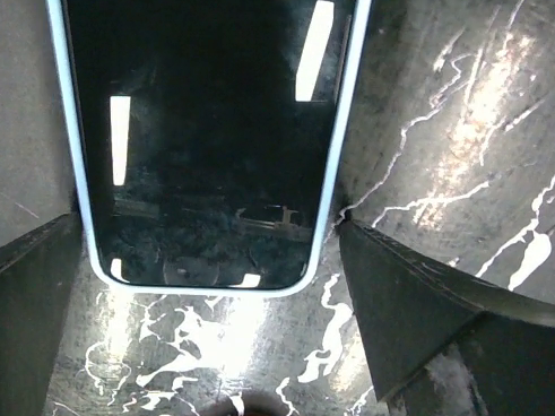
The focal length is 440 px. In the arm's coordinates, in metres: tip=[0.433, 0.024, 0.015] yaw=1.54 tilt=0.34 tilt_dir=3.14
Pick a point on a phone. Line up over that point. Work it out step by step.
Phone: pixel (208, 27)
Where the gripper would land: (213, 227)
Error right in the image ≈ -0.001 m
Error up in the image ≈ 0.068 m
Image right, in the arm's axes = (cos(yaw), sin(yaw)) = (cos(1.54), sin(1.54)) = (0.031, 1.000)
Image up, in the arm's axes = (-sin(yaw), cos(yaw)) = (-1.000, 0.031)
Move = error right × image right + error up × image up = -0.001 × (0.031, 1.000) + 0.068 × (-1.000, 0.031) = (-0.068, 0.001) m
New position = tip + move = (0.433, 0.024) + (-0.068, 0.001) = (0.365, 0.025) m
Length of the move = √((-0.068)² + 0.001²) = 0.068 m
Lined up before the move (within 0.02 m)? 0.068 ≥ 0.02, so no
